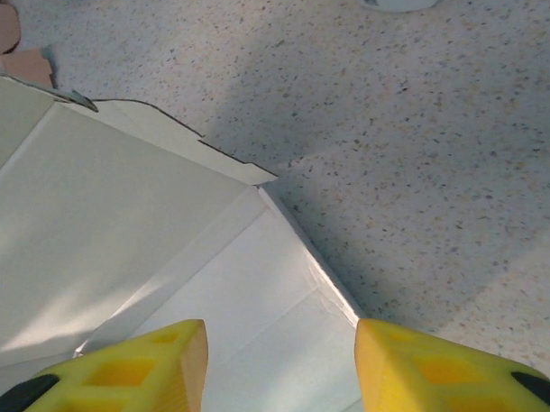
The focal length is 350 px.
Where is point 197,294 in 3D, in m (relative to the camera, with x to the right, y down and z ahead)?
(-0.058, 0.065, 0.261)

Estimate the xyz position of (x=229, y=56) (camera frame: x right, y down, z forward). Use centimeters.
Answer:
(-3.7, -12.2, 28.6)

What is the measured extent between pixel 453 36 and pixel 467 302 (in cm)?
15.8

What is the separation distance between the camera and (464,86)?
0.207m

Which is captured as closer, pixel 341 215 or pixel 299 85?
pixel 341 215

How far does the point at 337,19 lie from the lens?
250mm

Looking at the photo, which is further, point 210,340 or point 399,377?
point 210,340

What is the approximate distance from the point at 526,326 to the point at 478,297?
0.080ft

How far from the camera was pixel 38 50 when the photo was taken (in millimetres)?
383

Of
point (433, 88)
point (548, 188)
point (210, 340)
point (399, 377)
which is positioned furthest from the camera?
point (210, 340)

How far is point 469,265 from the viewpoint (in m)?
0.190

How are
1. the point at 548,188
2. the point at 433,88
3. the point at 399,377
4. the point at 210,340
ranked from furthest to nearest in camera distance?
the point at 210,340 > the point at 433,88 > the point at 548,188 > the point at 399,377

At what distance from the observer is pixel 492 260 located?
18.6 cm

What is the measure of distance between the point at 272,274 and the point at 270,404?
8.2cm

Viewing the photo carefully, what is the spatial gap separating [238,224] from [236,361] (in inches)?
3.66

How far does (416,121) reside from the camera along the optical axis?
21.5 centimetres

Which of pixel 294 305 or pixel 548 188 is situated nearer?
pixel 548 188

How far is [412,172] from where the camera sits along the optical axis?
21.1cm

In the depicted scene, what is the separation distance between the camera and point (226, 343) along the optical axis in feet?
0.798

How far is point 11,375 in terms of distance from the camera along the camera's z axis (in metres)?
0.242

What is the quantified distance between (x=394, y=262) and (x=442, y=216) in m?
0.038

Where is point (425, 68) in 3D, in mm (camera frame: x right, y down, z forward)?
(93, -86, 218)

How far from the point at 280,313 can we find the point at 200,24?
250 mm
